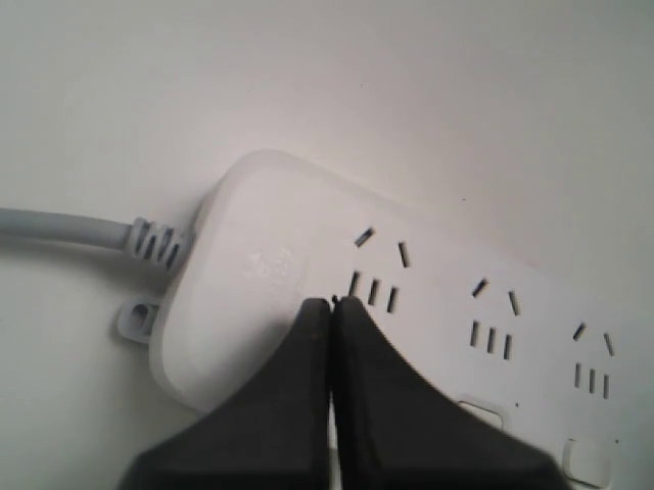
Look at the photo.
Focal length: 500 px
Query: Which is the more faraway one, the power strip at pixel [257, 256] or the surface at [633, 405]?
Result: surface at [633, 405]
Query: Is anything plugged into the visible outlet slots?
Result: No, the visible outlet slots are empty.
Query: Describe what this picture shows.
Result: A white power strip with a grey cord lies on a pale surface, with the dark fingers of a gripper in front of it.
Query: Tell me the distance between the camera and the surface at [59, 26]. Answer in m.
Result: 0.160
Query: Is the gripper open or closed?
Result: The gripper is closed, or very nearly so, with its two dark fingers together.
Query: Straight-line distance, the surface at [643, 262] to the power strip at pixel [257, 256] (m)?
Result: 0.199
